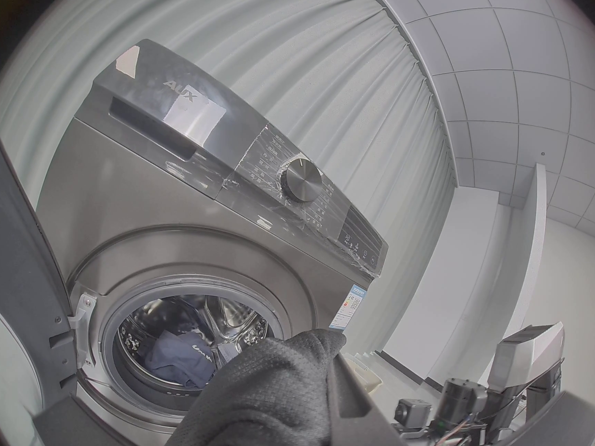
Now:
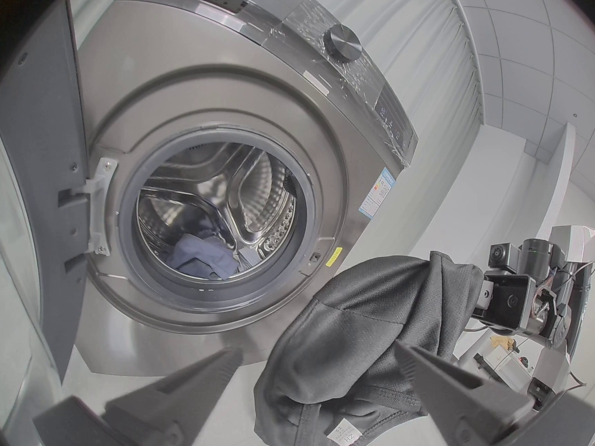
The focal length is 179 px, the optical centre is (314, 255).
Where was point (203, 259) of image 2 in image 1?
[180, 366]
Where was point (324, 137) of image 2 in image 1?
[287, 275]
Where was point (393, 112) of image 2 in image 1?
[359, 233]
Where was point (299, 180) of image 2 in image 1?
[263, 317]
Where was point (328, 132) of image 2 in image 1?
[290, 271]
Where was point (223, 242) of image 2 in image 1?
[201, 338]
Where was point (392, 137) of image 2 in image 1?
[358, 259]
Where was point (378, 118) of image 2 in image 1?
[342, 247]
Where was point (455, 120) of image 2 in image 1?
[430, 191]
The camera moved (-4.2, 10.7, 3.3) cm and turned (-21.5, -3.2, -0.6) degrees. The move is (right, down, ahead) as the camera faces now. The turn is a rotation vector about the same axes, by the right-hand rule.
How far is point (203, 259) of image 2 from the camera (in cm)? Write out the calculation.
Same point in image 1: (180, 366)
Lens distortion: too large to triangulate
Estimated depth ≈ 35.4 cm
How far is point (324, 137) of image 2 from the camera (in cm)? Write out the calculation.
Same point in image 1: (287, 275)
Lens distortion: too large to triangulate
Estimated depth ≈ 24.3 cm
